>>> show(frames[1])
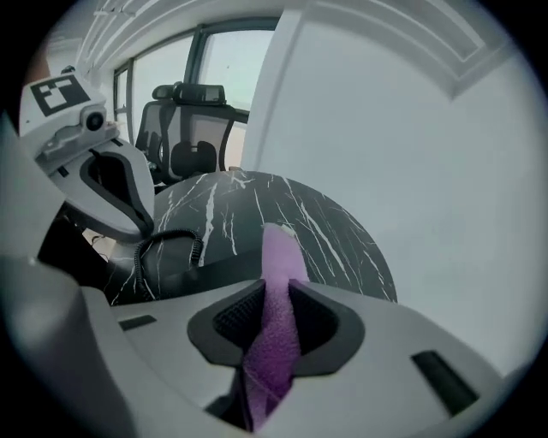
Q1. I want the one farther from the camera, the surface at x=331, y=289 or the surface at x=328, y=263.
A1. The surface at x=328, y=263 is further away.

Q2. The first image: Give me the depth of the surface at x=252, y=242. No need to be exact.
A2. 31cm from the camera.

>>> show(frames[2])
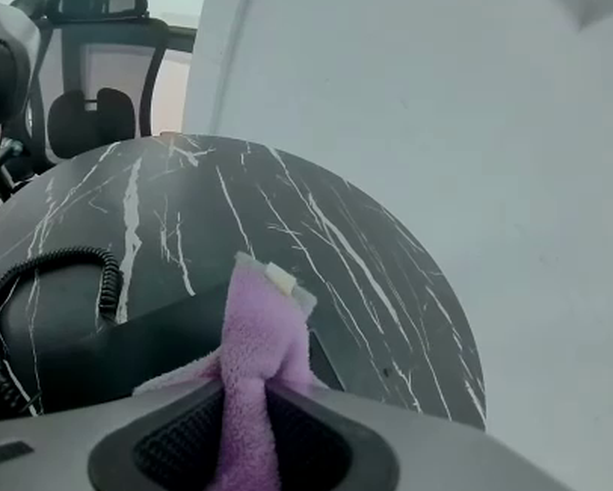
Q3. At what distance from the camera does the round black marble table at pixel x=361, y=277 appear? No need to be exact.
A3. 35cm from the camera.

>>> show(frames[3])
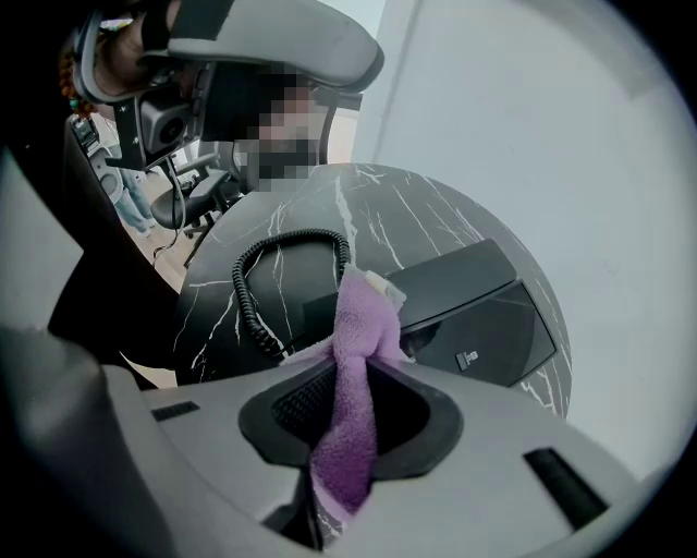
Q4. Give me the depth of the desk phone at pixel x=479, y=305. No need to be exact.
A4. Close to 11cm.

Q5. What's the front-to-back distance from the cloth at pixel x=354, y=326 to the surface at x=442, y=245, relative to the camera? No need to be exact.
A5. Depth difference is 17cm.

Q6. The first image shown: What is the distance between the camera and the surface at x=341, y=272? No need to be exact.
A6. 31cm from the camera.

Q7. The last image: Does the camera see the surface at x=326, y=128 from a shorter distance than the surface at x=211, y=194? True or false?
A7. false

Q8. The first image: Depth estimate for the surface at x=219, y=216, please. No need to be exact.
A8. I'd estimate 33cm.

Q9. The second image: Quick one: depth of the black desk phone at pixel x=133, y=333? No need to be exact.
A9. The black desk phone at pixel x=133, y=333 sits about 11cm away.

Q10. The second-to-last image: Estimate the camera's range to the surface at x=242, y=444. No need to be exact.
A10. About 8cm from the camera.

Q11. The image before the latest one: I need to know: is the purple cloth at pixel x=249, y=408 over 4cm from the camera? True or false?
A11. true

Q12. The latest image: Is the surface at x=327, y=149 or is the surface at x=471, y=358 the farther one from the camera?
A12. The surface at x=327, y=149 is more distant.

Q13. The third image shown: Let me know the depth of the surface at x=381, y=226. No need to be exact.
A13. That's 28cm.

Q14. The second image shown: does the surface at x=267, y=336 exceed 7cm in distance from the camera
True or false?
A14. true

